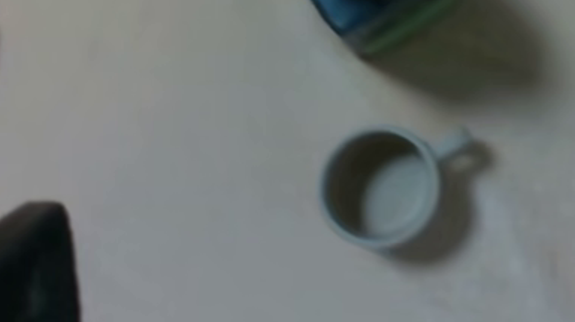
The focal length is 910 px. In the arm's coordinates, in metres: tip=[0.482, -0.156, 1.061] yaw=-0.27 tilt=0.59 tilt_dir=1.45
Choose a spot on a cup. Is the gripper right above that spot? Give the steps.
Cup: pixel (383, 187)
Spot straight below the gripper: (439, 212)
Offset right in the picture ≈ -0.026 m
Offset up in the picture ≈ 0.012 m
Picture right, in the arm's axes = (cos(yaw), sin(yaw)) = (cos(-0.27), sin(-0.27)) = (0.964, -0.267)
Picture up, in the arm's axes = (-sin(yaw), cos(yaw)) = (0.267, 0.964)
Move = offset right × picture right + offset up × picture up = -0.026 × (0.964, -0.267) + 0.012 × (0.267, 0.964) = (-0.022, 0.019) m
Goal = tip + move = (0.482, -0.156) + (-0.022, 0.019) = (0.460, -0.137) m
Distance to move = √((-0.022)² + 0.019²) = 0.029 m
Lined up (within 0.02 m)? 0.029 ≥ 0.02, so no
